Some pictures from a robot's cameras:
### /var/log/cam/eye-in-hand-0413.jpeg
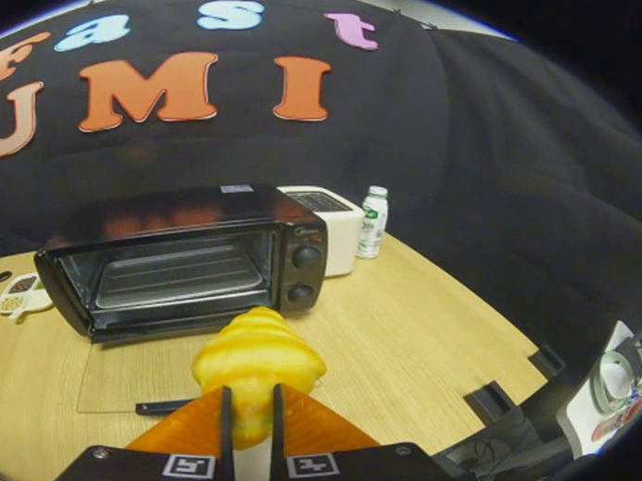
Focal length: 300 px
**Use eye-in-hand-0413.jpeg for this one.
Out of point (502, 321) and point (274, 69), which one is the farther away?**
point (274, 69)

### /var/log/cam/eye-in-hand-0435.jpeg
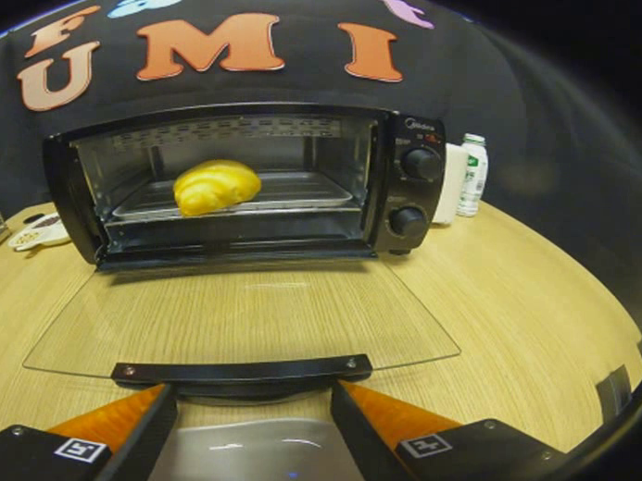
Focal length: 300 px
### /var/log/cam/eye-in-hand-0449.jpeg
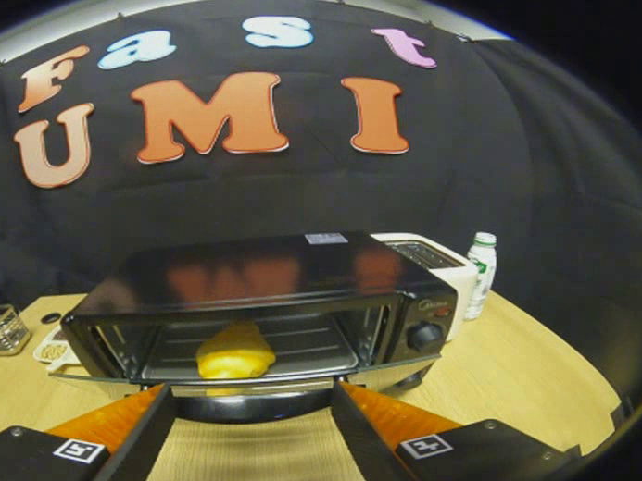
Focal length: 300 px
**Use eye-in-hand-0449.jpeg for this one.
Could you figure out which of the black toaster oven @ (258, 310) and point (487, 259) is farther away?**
point (487, 259)

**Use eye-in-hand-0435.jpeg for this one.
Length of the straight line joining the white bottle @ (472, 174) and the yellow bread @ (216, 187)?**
approximately 0.459 m

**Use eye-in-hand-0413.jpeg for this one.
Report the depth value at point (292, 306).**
approximately 0.421 m

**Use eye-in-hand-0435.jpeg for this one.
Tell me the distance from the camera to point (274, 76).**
approximately 0.688 m

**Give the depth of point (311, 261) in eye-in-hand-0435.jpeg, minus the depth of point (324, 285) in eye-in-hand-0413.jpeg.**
-0.259 m

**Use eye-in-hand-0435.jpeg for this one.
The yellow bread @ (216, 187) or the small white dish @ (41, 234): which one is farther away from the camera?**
the small white dish

